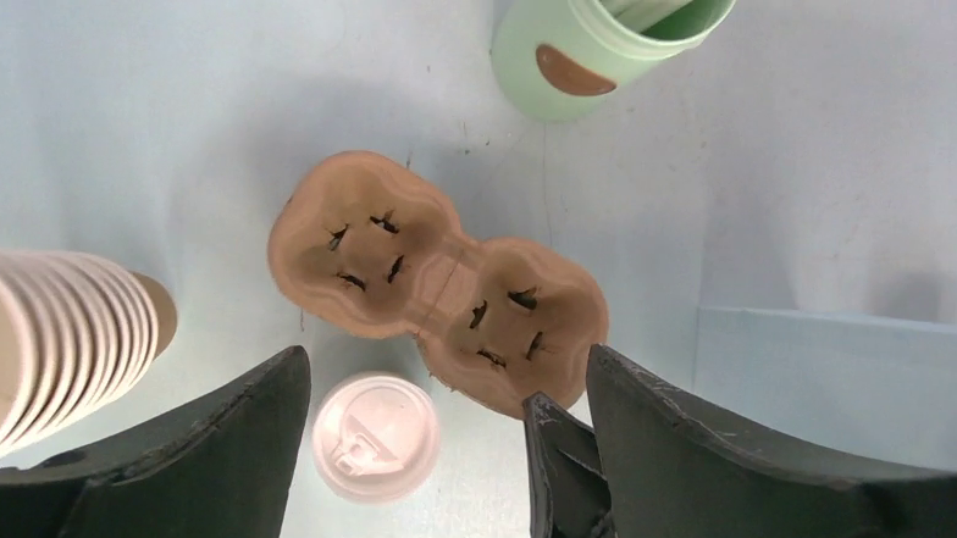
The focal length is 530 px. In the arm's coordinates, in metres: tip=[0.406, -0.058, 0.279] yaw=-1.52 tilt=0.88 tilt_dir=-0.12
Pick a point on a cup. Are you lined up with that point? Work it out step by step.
Cup: pixel (566, 55)
Going straight down, the gripper lands at: (393, 319)
Offset right in the image ≈ 0.107 m
Offset up in the image ≈ 0.164 m
Image right, in the arm's axes = (cos(yaw), sin(yaw)) = (cos(-1.52), sin(-1.52)) = (0.051, -0.999)
Image up, in the arm's axes = (-sin(yaw), cos(yaw)) = (0.999, 0.051)
Move = offset right · image right + offset up · image up = 0.107 · (0.051, -0.999) + 0.164 · (0.999, 0.051) = (0.169, -0.099) m
Target = tip + move = (0.406, -0.058) + (0.169, -0.099) = (0.575, -0.157) m
Length of the move = √(0.169² + (-0.099)²) = 0.196 m
Lined up (within 0.02 m)? 0.196 ≥ 0.02, so no
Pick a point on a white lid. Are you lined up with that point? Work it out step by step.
White lid: pixel (376, 427)
Going straight down, the gripper lands at: (393, 319)
Offset right in the image ≈ -0.007 m
Offset up in the image ≈ -0.084 m
Image right, in the arm's axes = (cos(yaw), sin(yaw)) = (cos(-1.52), sin(-1.52)) = (0.051, -0.999)
Image up, in the arm's axes = (-sin(yaw), cos(yaw)) = (0.999, 0.051)
Move = offset right · image right + offset up · image up = -0.007 · (0.051, -0.999) + (-0.084) · (0.999, 0.051) = (-0.084, 0.003) m
Target = tip + move = (0.406, -0.058) + (-0.084, 0.003) = (0.322, -0.055) m
Length of the move = √((-0.084)² + 0.003²) = 0.084 m
Lined up (within 0.02 m)? 0.084 ≥ 0.02, so no
